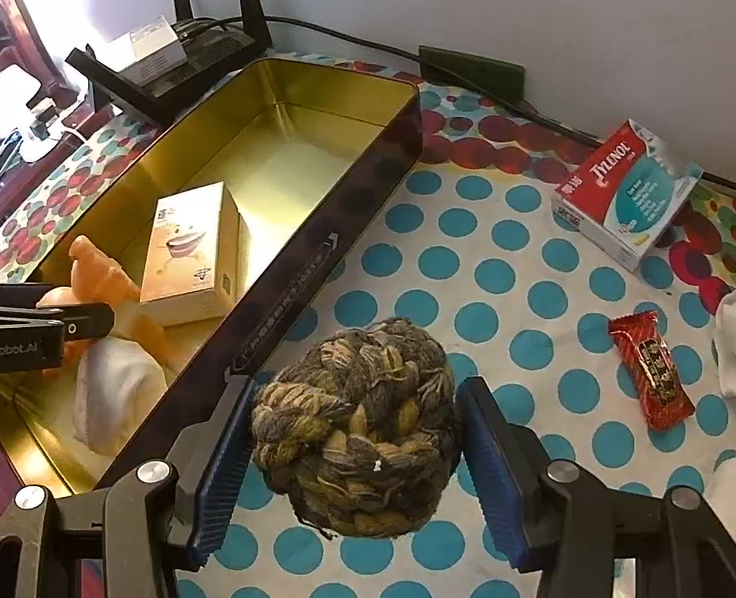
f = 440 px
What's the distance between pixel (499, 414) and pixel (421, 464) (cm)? roughly 2.2 centimeters
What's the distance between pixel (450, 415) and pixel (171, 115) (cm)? roughly 38.4 centimeters
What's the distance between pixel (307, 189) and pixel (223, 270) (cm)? roughly 9.1 centimeters
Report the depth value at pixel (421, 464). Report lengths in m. Depth: 0.091 meters.
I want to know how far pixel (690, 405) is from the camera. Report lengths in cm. Somewhere near 17.8 centimeters.
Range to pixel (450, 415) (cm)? Pixel (450, 415) sits about 10.3 centimeters away.
